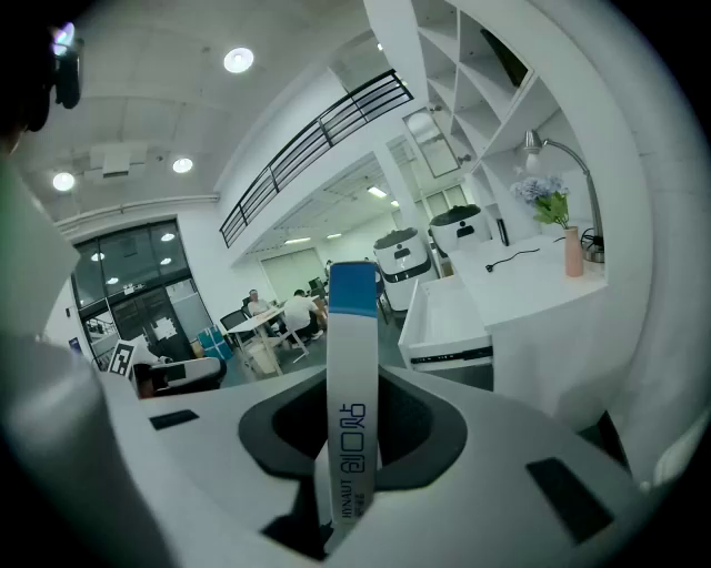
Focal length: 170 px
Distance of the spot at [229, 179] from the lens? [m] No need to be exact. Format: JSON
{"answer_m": 3.7}
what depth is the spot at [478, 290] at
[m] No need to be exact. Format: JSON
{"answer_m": 0.5}
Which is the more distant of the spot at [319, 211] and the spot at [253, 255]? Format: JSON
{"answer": "spot at [253, 255]"}
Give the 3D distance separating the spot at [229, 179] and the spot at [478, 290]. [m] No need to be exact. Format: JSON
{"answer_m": 5.9}
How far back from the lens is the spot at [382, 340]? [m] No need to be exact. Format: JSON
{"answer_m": 1.8}
